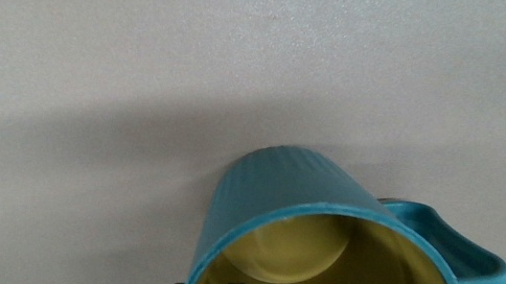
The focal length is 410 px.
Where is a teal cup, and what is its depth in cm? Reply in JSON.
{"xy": [354, 267], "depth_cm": 18.4}
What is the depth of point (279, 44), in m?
0.184
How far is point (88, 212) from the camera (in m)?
0.205
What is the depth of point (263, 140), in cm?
19.4
